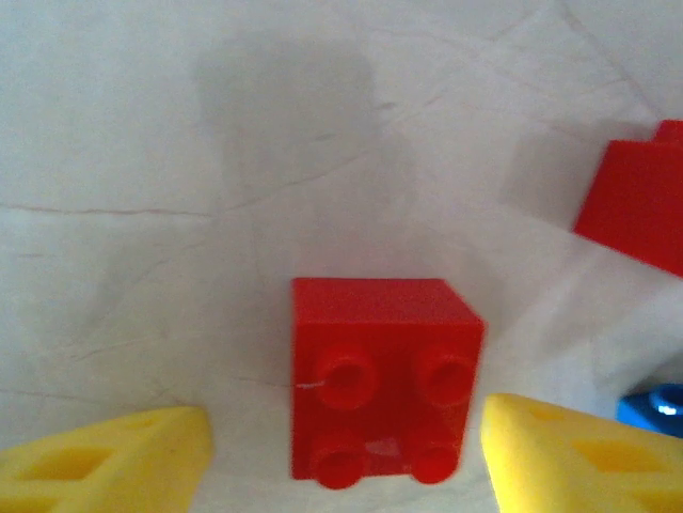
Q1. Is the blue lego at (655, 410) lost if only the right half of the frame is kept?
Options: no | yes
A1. no

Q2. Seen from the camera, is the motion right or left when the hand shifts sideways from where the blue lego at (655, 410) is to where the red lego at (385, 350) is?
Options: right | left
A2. left

